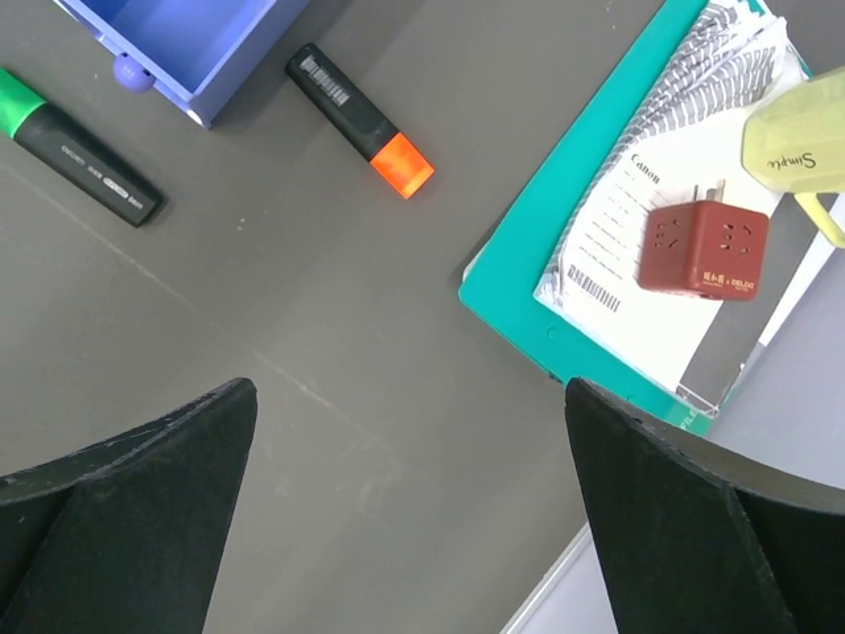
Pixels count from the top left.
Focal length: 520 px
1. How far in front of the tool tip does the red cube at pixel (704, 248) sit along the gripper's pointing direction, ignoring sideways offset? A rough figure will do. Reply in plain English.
158 millimeters or so.
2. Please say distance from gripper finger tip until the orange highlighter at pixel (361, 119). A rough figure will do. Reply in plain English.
Roughly 218 millimeters.
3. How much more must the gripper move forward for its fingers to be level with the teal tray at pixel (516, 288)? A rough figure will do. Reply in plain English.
Looks like 165 millimeters.
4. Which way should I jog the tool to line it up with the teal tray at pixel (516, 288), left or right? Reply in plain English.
The answer is right.
